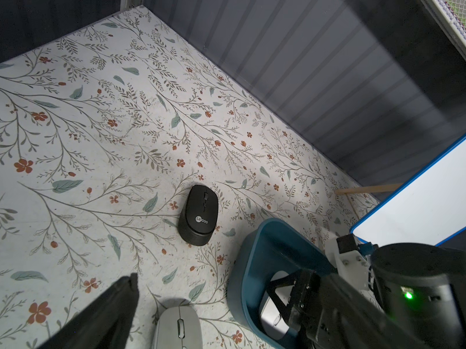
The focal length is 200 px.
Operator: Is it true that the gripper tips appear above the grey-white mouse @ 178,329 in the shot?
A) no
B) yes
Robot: B
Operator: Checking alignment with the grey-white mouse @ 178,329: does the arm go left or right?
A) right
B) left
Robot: B
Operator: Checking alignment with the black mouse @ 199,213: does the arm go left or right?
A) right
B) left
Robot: B
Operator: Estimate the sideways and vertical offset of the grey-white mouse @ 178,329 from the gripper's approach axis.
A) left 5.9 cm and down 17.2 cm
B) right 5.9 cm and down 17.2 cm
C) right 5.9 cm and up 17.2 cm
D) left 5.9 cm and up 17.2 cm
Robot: A
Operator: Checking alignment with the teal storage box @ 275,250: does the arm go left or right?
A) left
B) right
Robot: B
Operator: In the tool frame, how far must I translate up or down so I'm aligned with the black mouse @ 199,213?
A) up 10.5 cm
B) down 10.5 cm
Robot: B
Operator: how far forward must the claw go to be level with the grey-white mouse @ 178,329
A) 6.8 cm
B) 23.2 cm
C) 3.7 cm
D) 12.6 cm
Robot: A
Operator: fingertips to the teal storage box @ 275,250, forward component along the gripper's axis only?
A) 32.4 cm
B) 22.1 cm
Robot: B
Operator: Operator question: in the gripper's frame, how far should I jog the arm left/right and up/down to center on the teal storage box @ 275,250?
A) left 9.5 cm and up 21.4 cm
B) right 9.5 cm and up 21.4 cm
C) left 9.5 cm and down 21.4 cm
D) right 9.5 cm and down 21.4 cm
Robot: D
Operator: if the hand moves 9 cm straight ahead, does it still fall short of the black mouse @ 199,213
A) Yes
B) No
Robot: A
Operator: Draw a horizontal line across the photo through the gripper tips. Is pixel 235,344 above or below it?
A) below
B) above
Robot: A
